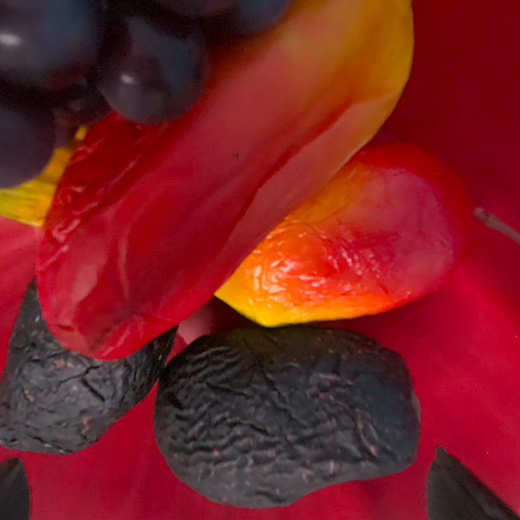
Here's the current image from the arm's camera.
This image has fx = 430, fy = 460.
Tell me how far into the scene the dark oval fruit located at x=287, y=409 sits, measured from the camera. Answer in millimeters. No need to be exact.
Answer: 117 mm.
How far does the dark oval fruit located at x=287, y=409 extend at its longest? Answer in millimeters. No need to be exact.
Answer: 77 mm.
